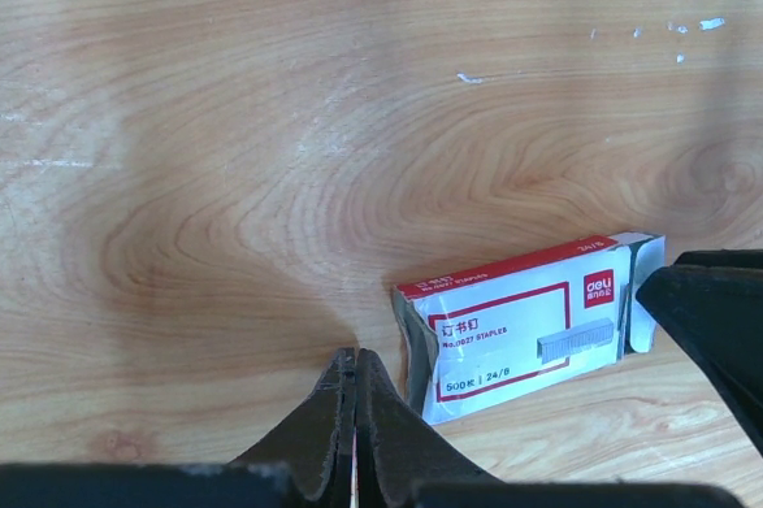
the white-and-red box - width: 4 centimeters
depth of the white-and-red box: 15 centimeters
